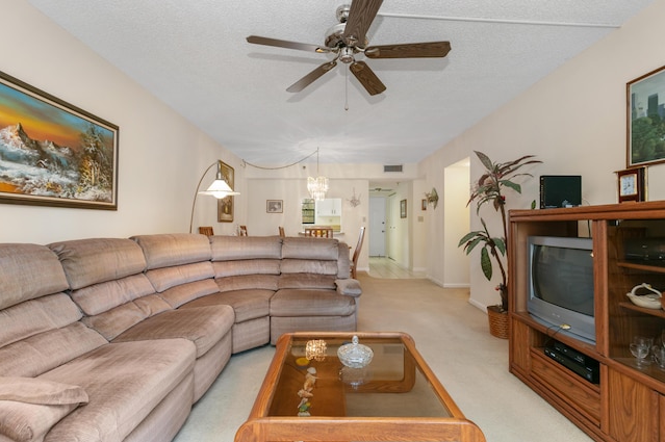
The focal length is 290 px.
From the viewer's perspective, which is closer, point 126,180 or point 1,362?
point 1,362

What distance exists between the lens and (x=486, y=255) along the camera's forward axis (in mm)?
2822

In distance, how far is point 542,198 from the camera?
7.14 feet

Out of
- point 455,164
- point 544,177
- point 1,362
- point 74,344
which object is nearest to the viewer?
point 1,362

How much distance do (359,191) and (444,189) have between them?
2.24 meters

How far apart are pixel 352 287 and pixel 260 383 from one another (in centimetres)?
118

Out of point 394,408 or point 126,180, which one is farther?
point 126,180

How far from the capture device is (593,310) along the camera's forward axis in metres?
1.64

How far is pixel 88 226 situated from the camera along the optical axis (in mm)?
2314

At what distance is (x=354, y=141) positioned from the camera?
16.0 feet

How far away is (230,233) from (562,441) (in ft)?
17.5

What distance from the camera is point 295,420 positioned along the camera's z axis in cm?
106

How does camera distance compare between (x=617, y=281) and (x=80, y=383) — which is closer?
(x=80, y=383)

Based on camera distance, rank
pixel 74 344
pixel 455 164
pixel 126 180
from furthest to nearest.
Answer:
pixel 455 164 > pixel 126 180 > pixel 74 344

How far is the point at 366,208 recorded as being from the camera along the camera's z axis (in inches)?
272

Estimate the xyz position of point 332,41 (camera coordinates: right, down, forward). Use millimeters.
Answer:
(1, -1111, 1792)

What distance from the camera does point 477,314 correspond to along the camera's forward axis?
3.71 m

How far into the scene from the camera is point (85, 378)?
1243 millimetres

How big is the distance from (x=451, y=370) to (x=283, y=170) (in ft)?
17.7

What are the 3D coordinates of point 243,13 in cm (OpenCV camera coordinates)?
(-58, -135, 188)

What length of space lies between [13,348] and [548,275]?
2.95 m

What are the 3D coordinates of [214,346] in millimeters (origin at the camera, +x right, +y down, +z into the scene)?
(-822, 881, 2029)

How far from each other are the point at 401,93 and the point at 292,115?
4.59ft
